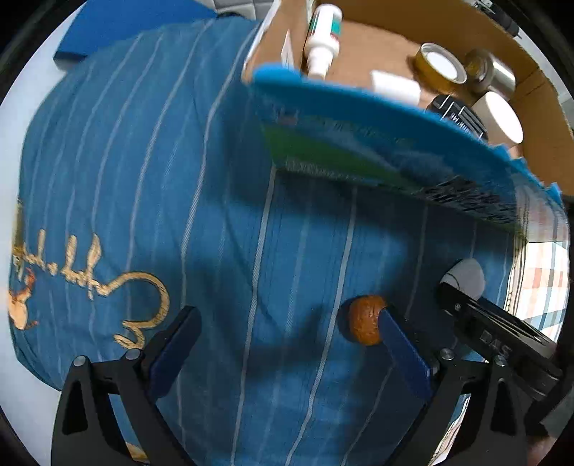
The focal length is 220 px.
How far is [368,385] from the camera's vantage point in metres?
0.16

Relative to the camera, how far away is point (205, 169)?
0.16 meters

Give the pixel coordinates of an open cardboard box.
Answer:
(538, 143)

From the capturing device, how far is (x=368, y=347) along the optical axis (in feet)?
0.53

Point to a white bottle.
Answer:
[323, 36]

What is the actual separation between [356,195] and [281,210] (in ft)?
0.19

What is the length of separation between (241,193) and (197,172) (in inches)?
1.74

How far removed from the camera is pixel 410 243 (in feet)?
0.52

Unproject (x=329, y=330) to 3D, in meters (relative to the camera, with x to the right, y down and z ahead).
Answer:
(0.032, 0.069, 0.161)

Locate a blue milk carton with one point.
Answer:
[395, 151]

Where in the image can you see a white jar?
(500, 117)

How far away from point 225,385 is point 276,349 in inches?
2.52

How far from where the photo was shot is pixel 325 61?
0.14 meters

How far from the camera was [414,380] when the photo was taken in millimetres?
62

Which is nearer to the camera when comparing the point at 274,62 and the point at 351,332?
the point at 274,62

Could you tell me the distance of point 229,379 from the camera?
0.539 feet

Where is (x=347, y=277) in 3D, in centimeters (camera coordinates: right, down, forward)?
(4.4, 2.6, 16.1)

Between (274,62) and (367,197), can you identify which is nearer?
(274,62)

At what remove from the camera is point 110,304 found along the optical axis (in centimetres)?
16.7

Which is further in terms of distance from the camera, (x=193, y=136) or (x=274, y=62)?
(x=193, y=136)

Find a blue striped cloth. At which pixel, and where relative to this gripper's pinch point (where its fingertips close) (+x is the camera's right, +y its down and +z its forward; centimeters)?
[151,161], offset (-12.6, -11.0, 3.5)

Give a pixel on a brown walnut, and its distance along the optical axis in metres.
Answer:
(366,323), 0.147 metres

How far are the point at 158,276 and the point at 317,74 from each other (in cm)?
21.7
